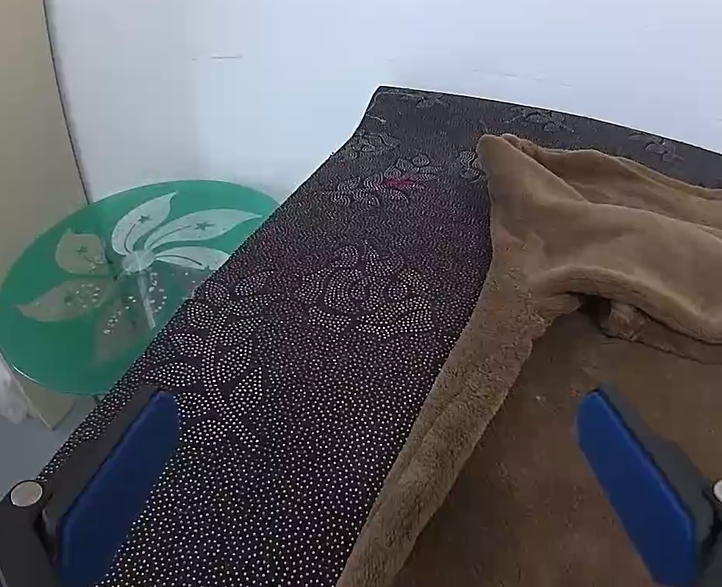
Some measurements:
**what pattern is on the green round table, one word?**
Floral

**Depth of the spot at pixel (208,495) from the viewer (centimetres)? Digits only.**
18.5

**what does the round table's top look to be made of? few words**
Green tinted glass

**Determine the distance from the spot at pixel (280,418) to the dotted worktop at (260,390). Report lengths in centimetres. Digits only.**
2.1

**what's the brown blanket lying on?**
The brown blanket is lying on the dark surface with the dotted leaf pattern.

